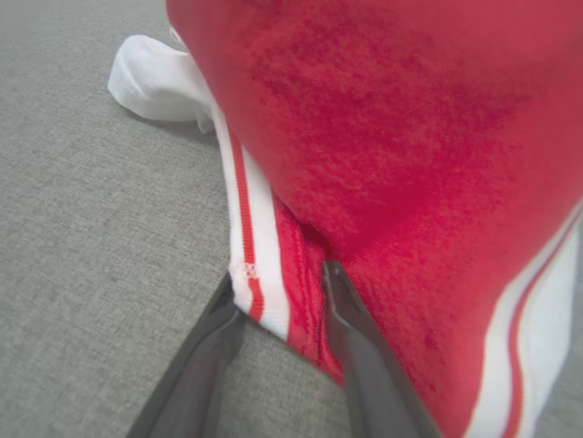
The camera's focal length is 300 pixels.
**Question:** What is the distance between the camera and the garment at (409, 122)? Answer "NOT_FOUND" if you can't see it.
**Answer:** Approximately 8.2 centimetres

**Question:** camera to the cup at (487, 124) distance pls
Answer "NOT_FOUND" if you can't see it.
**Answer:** NOT_FOUND

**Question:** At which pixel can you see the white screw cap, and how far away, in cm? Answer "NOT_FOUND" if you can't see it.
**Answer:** NOT_FOUND

